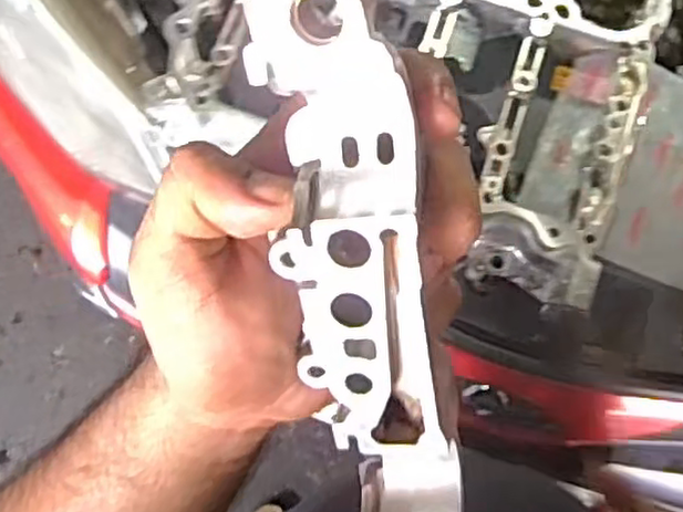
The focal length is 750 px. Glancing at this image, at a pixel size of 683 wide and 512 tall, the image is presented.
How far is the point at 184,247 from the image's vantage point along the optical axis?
0.667ft

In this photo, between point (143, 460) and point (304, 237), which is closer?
point (304, 237)

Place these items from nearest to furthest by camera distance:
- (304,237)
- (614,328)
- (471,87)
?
(304,237), (614,328), (471,87)

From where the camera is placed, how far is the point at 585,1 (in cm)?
93.4

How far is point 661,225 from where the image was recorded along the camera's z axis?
25.53 inches

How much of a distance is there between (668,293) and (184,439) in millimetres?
512

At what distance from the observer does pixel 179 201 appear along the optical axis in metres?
0.200

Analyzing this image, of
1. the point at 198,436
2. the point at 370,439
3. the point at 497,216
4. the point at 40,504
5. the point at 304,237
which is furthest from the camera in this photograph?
the point at 497,216

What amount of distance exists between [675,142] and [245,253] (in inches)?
21.85

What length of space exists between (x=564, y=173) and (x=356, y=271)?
1.702 feet

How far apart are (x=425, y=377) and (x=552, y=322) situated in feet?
1.634

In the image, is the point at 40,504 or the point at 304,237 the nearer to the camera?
the point at 304,237

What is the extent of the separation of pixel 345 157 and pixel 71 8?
0.607m

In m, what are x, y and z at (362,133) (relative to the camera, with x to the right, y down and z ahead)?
(0.005, -0.031, 0.189)

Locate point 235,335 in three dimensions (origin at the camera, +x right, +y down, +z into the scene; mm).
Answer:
(-30, 23, 212)

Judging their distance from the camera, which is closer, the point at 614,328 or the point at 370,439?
the point at 370,439

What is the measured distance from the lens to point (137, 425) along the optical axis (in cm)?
25.2

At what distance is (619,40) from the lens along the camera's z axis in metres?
0.626

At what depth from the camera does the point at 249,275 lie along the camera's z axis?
21.6 cm

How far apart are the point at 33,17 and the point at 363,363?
647 millimetres

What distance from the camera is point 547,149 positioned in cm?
66.2

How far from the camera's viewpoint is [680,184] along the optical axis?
651 mm

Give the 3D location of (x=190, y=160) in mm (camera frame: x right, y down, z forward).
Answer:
(-40, -25, 200)
